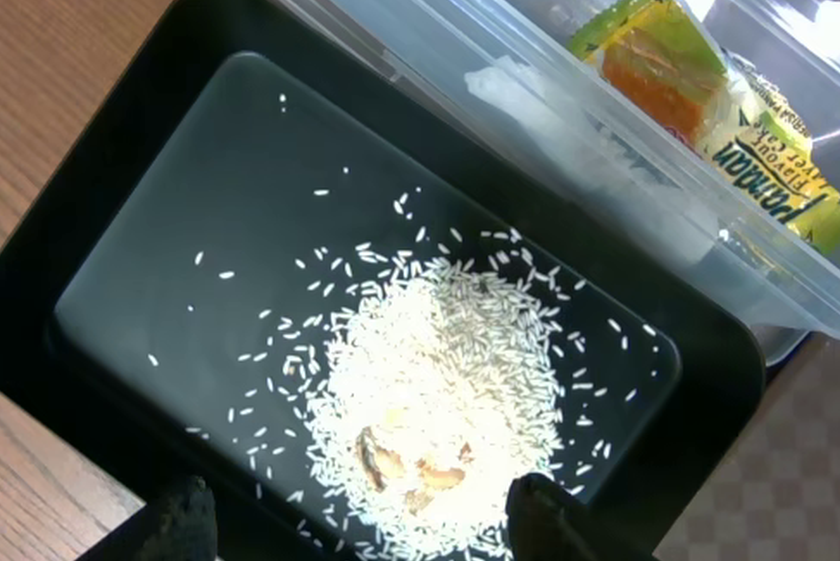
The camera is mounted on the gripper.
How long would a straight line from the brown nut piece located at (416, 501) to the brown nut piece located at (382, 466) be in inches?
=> 0.8
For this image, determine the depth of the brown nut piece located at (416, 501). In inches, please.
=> 9.6
